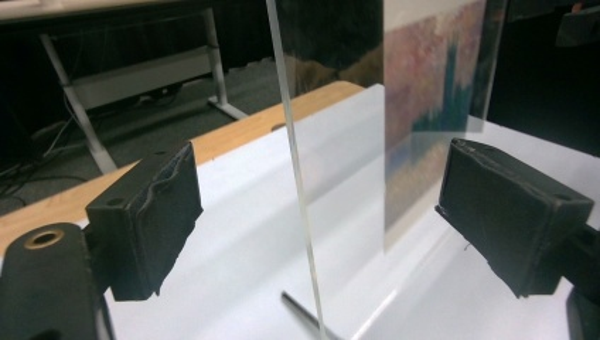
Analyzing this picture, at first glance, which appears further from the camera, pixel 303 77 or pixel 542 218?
pixel 303 77

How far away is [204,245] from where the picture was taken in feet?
1.048

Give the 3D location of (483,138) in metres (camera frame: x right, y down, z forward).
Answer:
(0.303, -0.051, 0.500)

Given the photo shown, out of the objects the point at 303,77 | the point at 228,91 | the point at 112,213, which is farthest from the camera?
the point at 228,91

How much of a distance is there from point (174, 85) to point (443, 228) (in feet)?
7.173

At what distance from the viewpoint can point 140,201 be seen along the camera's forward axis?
0.227 feet

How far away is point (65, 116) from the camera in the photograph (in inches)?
65.93

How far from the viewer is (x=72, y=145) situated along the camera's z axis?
65.22 inches

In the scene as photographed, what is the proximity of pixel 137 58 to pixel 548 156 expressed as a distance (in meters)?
1.822

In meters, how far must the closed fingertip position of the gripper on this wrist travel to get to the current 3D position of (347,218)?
0.083

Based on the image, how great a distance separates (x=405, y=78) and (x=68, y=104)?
1.782 meters

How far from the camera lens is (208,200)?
0.374m

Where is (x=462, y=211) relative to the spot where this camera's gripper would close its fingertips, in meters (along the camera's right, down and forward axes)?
(0.041, 0.007, -0.016)

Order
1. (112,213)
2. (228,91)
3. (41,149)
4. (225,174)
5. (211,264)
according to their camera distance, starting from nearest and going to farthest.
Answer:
(112,213)
(211,264)
(225,174)
(41,149)
(228,91)

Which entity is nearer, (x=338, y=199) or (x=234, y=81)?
(x=338, y=199)

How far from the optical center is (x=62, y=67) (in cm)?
131.2

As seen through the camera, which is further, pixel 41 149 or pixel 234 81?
pixel 234 81

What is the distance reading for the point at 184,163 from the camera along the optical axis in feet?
0.298

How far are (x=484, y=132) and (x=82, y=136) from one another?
77.45 inches

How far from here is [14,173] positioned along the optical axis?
1448 mm

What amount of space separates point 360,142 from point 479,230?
8.9 cm

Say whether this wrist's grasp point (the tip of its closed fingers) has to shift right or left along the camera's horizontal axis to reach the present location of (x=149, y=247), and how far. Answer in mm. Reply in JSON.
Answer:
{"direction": "left", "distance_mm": 46}

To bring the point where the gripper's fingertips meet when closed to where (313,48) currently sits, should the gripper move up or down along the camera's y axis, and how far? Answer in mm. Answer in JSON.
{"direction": "up", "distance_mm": 57}

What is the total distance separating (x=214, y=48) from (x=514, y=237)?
1874 mm

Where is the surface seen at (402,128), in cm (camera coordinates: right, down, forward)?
(6.6, -2.6, 19.4)

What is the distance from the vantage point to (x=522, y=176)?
0.078 metres

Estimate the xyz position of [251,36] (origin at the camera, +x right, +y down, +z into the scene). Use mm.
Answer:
(-391, -1097, 2518)
